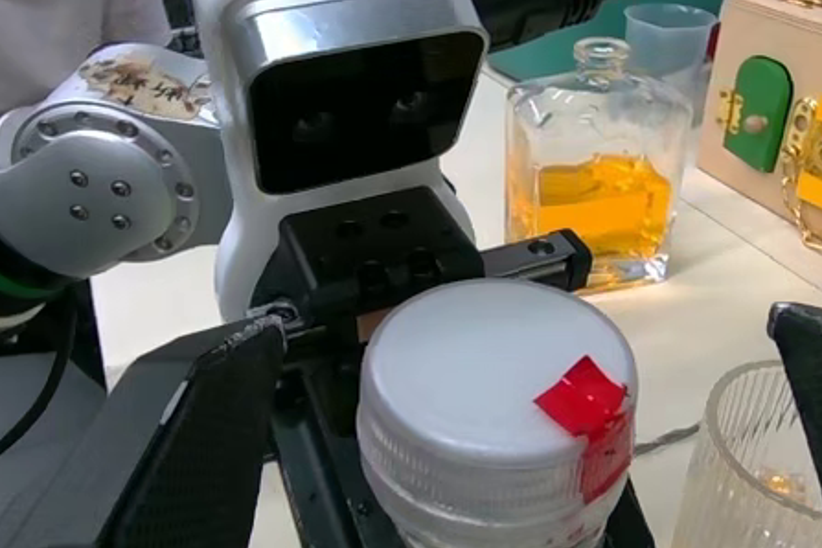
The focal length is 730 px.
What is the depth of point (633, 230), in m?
0.409
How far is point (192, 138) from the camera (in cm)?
21.5
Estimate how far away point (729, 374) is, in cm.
23.2
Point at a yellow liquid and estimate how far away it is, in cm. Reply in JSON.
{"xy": [613, 199], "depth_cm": 39.4}
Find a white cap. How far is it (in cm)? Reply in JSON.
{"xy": [473, 471], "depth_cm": 8.5}
